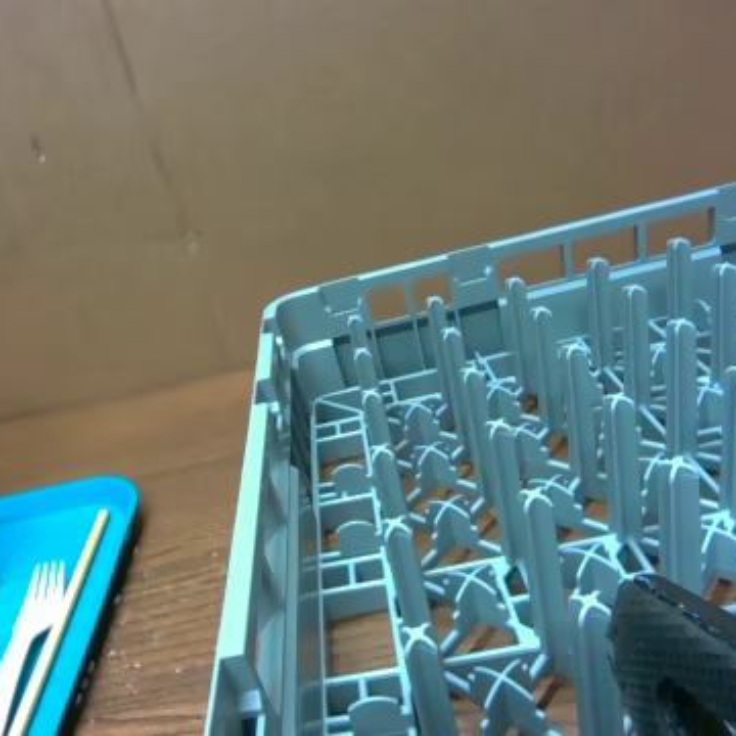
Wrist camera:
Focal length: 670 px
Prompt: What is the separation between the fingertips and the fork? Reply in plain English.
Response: The Euclidean distance from the gripper fingertips to the fork is 36.9 centimeters.

